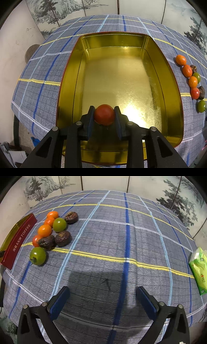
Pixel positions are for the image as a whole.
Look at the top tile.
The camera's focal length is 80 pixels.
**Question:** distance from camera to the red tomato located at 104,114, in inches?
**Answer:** 3.9 in

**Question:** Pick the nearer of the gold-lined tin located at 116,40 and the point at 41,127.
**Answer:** The point at 41,127

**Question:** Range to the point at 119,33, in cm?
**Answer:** 15.5 cm

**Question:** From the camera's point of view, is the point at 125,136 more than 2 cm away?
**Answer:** Yes

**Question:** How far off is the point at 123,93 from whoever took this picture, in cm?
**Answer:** 14.0 cm

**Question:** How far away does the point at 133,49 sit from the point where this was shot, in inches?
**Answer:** 7.3 in

